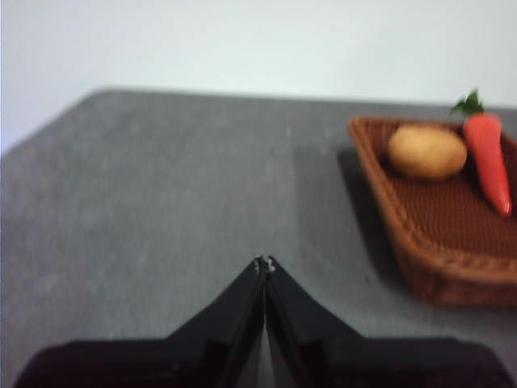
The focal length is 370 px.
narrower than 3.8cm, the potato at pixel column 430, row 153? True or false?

False

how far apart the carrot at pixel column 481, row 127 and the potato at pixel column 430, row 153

8.3cm

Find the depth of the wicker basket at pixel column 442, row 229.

34.6cm

